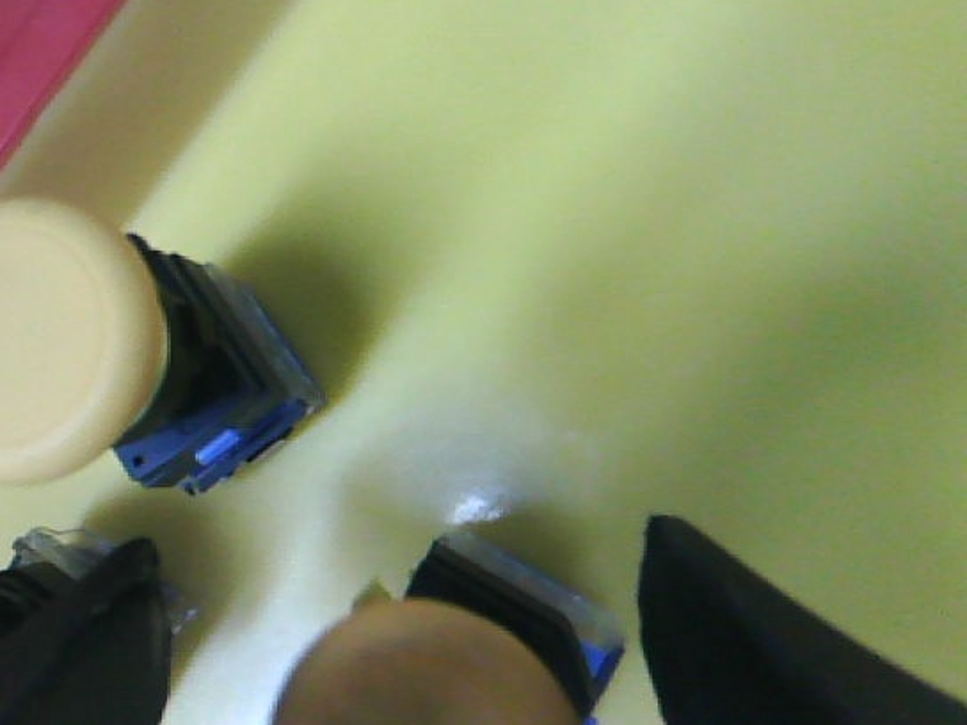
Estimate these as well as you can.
In this wrist-cam shot, should you move up or down to point straight at the yellow tray at pixel [683, 201]?
Answer: up
Is the gripper going to be short of the yellow tray at pixel [683, 201] even after moving 4 centimetres in the direction it points? Return a boolean.
Answer: True
quick check: the yellow tray at pixel [683, 201] left or right of the tool tip
Answer: right
Say how far the tool tip is from the yellow button at pixel [434, 708]. Answer in centimetres. Number only.
Answer: 2.3
